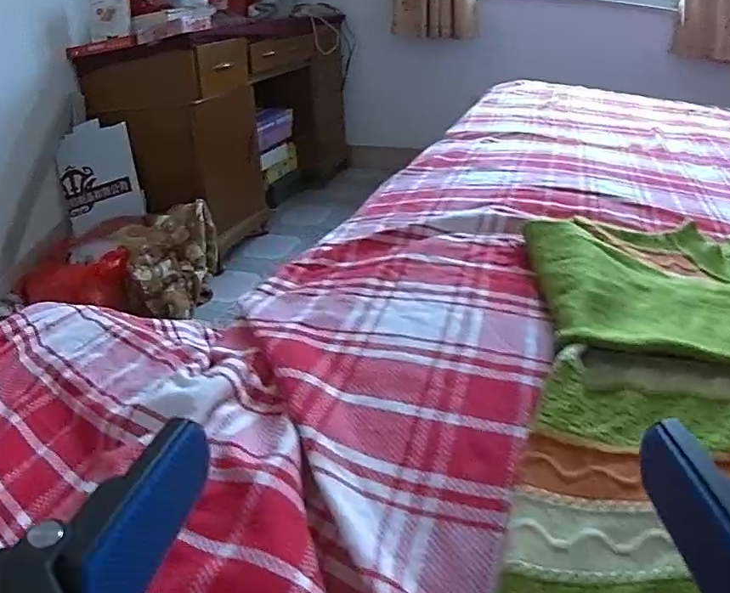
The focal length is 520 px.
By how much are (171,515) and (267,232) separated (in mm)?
1846

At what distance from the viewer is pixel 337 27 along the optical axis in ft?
7.089

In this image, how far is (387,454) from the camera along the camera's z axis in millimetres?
256

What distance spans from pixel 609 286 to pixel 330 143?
6.860 ft

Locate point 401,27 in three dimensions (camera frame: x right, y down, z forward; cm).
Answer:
(13.7, -115.9, 202.9)

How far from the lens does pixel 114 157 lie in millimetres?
1543

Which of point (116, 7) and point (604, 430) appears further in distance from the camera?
point (116, 7)

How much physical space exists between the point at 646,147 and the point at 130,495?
87.1 centimetres

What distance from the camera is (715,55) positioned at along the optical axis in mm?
1563

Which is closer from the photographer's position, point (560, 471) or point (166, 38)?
point (560, 471)

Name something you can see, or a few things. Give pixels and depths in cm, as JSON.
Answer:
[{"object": "red plaid bed", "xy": [402, 342], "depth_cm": 32.8}, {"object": "wooden desk", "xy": [215, 113], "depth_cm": 150.5}]

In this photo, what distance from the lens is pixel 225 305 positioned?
4.865ft

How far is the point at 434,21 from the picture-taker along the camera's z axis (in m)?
1.972

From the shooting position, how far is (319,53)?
2.042 m

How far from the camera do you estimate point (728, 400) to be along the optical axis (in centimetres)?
24.8

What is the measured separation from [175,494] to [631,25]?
2333 millimetres

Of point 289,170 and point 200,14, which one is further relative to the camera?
point 289,170

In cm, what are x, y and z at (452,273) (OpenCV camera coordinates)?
(6.7, -1.8, 39.2)
